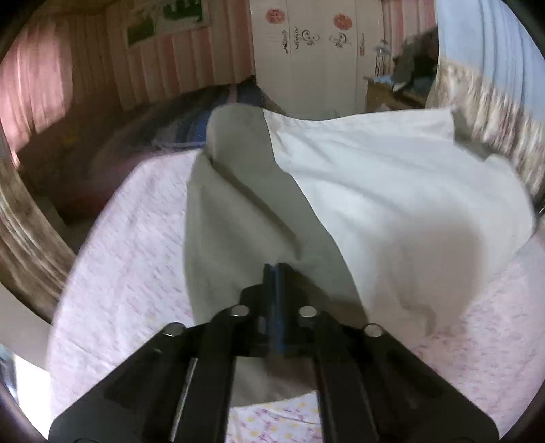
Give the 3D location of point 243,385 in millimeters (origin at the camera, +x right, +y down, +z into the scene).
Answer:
(-19, 106, 102)

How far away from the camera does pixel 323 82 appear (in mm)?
2012

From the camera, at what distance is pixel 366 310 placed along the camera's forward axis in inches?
5.26

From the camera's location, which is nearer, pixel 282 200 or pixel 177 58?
pixel 282 200

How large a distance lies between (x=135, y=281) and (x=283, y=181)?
0.612 ft

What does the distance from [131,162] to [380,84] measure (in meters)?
1.97

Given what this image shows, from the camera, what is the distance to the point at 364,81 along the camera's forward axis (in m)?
1.96

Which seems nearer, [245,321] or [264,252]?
[245,321]

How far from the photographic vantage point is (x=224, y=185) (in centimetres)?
19.1

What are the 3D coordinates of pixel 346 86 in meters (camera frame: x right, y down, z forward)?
(0.879, -1.572, 2.030)

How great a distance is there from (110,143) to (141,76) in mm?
1869

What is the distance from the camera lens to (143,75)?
2.07 m

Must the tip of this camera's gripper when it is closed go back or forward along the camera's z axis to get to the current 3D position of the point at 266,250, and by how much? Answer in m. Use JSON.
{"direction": "forward", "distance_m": 0.031}

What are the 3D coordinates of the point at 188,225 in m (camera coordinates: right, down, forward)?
(-0.078, 0.006, 0.184)

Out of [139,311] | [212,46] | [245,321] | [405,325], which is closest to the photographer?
[245,321]

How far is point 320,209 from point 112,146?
62.53 inches

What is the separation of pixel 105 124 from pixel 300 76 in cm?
242.9

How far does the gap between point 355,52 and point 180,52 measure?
225.1 cm

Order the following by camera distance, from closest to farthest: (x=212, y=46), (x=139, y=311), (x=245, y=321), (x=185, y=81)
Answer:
(x=245, y=321) < (x=139, y=311) < (x=212, y=46) < (x=185, y=81)

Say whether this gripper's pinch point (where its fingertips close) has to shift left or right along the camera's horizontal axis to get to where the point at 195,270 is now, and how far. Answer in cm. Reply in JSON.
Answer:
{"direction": "left", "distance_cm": 6.3}

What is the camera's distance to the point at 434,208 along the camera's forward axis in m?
0.17

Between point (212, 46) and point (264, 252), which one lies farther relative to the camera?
point (212, 46)

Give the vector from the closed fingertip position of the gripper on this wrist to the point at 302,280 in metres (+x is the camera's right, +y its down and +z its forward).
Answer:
(0.023, 0.011, 0.022)

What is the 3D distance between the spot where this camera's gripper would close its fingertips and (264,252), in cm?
3.2

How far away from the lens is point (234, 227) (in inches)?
6.76

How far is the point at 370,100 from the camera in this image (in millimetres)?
1593

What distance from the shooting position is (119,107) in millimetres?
2249
